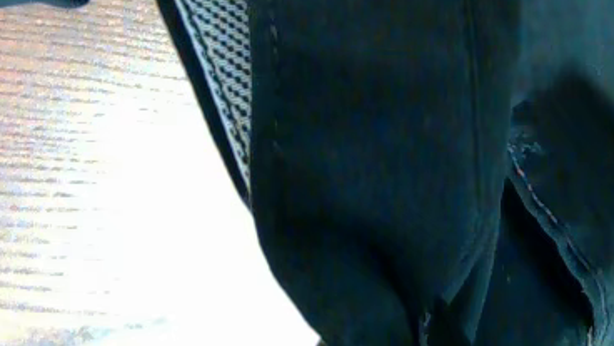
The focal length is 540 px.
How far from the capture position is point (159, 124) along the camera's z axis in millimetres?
220

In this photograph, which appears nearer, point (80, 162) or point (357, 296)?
point (357, 296)

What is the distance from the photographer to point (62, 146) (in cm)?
22.1

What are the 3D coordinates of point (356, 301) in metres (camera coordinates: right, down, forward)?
(0.008, 0.020, 0.087)

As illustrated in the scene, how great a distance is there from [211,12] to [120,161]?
12.7 centimetres

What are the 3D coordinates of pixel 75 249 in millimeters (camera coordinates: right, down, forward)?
(-91, 30, 236)

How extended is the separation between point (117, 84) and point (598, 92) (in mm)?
195

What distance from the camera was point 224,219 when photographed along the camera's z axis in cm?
23.6

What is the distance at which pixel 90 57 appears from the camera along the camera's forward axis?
8.24 inches

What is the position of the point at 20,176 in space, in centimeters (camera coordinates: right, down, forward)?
(-10.6, 0.1, 22.4)

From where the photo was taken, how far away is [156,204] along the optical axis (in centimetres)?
23.2

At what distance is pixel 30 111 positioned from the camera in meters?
0.215

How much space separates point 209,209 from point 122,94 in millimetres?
57

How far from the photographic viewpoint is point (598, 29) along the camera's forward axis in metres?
0.206

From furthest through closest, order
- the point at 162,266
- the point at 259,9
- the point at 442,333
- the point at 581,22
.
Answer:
1. the point at 162,266
2. the point at 581,22
3. the point at 259,9
4. the point at 442,333

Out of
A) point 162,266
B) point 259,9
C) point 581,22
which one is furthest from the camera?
point 162,266

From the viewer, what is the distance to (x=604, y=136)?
218 millimetres

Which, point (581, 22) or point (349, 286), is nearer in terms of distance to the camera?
point (349, 286)

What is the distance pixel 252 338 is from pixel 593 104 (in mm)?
184

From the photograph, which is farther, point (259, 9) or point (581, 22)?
point (581, 22)

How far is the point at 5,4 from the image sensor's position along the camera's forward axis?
0.176 m

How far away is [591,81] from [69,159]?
0.699ft
